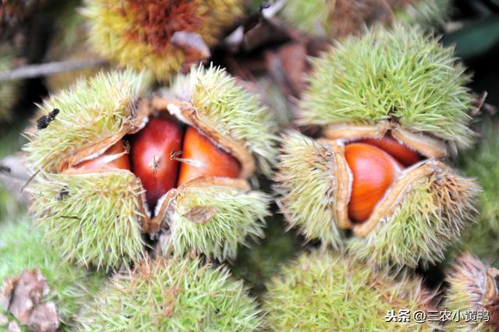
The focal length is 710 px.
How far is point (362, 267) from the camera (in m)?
0.268
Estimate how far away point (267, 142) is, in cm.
27.4
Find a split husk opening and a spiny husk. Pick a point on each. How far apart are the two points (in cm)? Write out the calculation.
Split husk opening: pixel (169, 196), depth ~ 26.0 cm
Spiny husk: pixel (125, 191), depth ~ 25.4 cm
Difference in the image plane ~ 1.5 cm
Depth difference = 26.0 - 25.4 = 0.6 cm
Distance = sqrt(difference in the image plane**2 + depth difference**2) = sqrt(1.5**2 + 0.6**2) = 1.6 cm
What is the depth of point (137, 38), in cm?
27.9
